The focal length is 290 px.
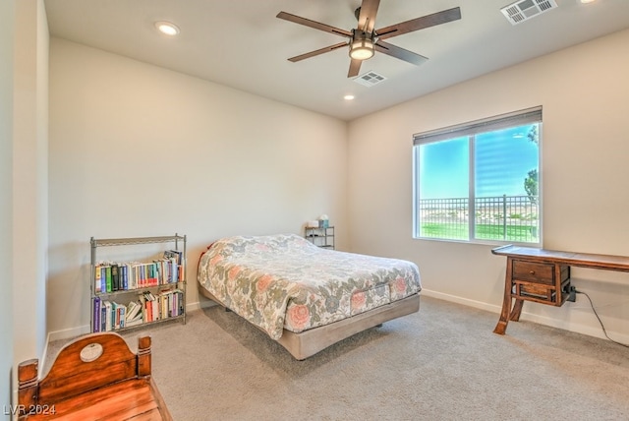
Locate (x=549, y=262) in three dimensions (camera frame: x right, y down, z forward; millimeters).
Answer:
(2025, 444, 2502)

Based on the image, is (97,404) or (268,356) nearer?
(97,404)

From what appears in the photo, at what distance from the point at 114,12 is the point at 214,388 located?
9.91ft

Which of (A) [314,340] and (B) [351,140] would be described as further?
(B) [351,140]

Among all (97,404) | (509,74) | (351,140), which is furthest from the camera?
(351,140)

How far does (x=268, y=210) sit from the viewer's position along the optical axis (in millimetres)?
4172

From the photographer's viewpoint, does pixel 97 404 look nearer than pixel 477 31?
Yes

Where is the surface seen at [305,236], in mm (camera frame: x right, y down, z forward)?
(-147, 409, 4570)

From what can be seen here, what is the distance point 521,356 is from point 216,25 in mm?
3777

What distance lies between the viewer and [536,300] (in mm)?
2584

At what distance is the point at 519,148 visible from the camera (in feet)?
10.8

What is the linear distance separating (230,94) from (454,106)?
2908 millimetres

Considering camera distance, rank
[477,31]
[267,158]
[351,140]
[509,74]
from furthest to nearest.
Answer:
[351,140] > [267,158] > [509,74] > [477,31]

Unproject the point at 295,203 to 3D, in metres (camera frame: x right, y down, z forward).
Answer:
(-0.29, -0.11, 4.47)

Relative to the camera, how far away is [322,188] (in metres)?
4.82

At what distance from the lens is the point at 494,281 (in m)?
3.37

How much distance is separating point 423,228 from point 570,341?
1.97 meters

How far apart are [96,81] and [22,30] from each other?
43.3 inches

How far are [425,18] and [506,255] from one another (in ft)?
7.06

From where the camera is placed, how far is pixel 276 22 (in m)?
2.49

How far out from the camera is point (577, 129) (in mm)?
2824

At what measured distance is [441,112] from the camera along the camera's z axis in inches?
152

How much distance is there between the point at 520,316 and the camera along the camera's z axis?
3.13m
